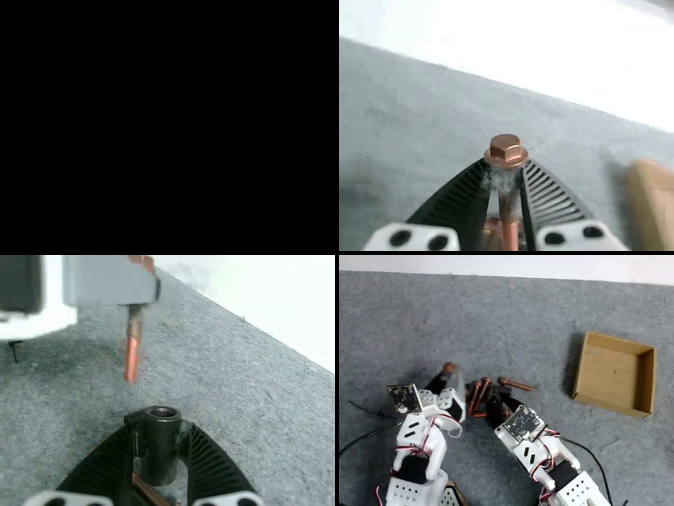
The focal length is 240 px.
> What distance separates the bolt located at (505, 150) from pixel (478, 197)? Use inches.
approximately 0.9 inches
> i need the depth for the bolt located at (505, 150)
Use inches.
approximately 4.2 inches
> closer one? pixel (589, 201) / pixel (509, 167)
pixel (509, 167)
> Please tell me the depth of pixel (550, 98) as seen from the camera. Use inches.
approximately 19.6 inches
